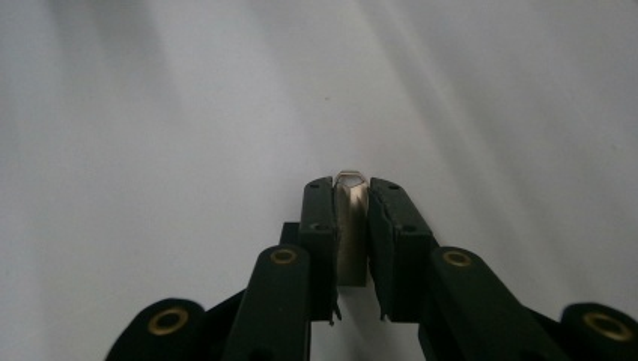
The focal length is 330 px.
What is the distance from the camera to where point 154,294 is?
11.1cm

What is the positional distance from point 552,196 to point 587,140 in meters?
0.027

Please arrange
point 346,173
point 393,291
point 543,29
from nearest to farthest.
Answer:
point 393,291 → point 346,173 → point 543,29

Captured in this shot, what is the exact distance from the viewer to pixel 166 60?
0.448 feet

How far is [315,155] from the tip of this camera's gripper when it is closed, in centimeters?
2.1

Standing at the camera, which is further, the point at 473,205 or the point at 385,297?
the point at 473,205

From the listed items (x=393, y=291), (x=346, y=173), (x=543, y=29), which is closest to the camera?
(x=393, y=291)

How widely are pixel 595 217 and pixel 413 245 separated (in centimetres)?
8.7

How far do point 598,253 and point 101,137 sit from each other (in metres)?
0.185

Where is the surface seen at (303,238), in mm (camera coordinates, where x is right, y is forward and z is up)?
(-3, 71, -13)

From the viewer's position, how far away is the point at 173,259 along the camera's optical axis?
0.114 meters

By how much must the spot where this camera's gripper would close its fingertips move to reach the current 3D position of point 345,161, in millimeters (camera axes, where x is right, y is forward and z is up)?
(1, 9, 13)

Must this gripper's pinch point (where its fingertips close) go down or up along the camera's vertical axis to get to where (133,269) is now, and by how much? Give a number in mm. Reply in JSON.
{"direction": "down", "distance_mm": 25}

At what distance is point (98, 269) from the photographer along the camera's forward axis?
11.4 centimetres

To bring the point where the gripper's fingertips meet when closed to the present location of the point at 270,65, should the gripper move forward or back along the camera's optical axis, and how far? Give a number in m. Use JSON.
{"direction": "forward", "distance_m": 0.022}

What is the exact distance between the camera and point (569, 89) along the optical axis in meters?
0.126

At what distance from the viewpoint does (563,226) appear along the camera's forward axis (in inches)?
4.39

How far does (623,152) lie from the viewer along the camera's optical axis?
0.387 feet

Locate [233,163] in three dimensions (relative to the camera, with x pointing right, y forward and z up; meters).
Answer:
(-0.032, 0.123, 0.006)

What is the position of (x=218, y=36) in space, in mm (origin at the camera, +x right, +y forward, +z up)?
(-42, 139, 61)

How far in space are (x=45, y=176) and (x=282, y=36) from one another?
0.108 m

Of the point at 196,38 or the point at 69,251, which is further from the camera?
the point at 196,38

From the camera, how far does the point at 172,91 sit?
0.435 ft

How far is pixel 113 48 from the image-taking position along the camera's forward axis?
139mm

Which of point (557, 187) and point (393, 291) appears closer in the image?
point (393, 291)

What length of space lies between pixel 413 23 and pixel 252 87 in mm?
73
